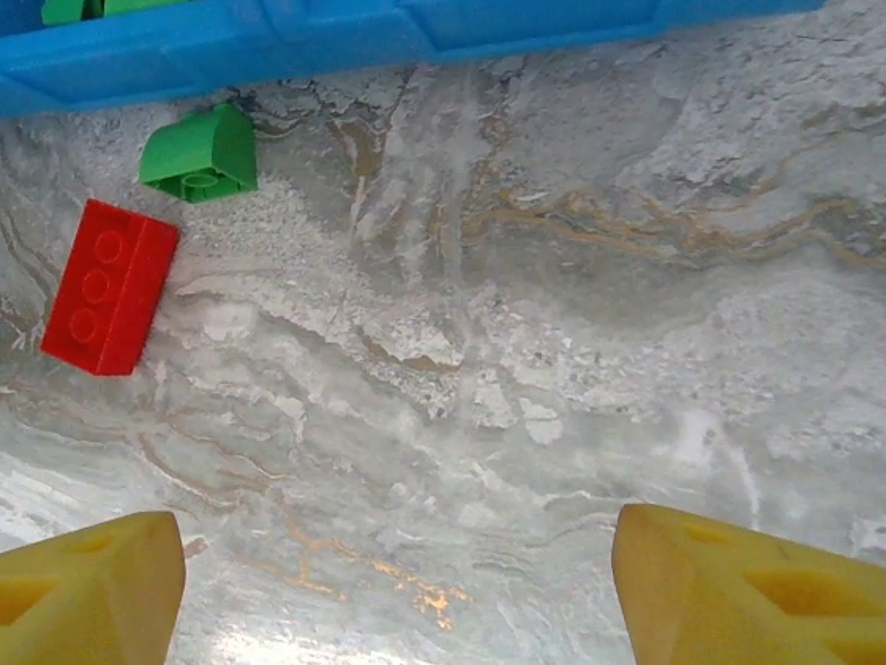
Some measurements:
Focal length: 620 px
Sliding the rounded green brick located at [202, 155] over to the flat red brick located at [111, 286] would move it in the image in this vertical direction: down.
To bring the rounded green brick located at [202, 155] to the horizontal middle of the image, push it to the right.
